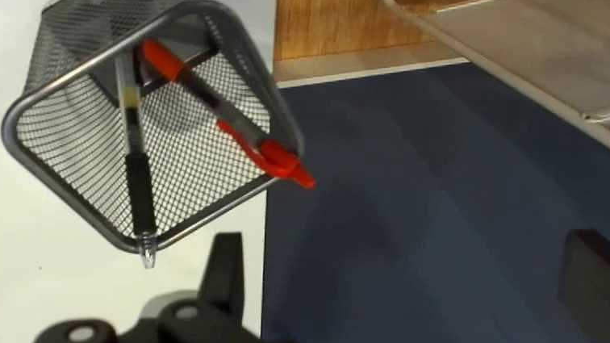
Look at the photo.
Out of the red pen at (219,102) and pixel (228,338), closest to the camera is pixel (228,338).
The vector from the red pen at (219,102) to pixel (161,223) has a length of 6 cm.
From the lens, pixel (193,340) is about 11 cm away.
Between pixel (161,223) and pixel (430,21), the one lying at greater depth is pixel (430,21).
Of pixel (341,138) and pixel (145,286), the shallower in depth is pixel (145,286).
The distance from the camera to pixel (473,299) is 78 cm.
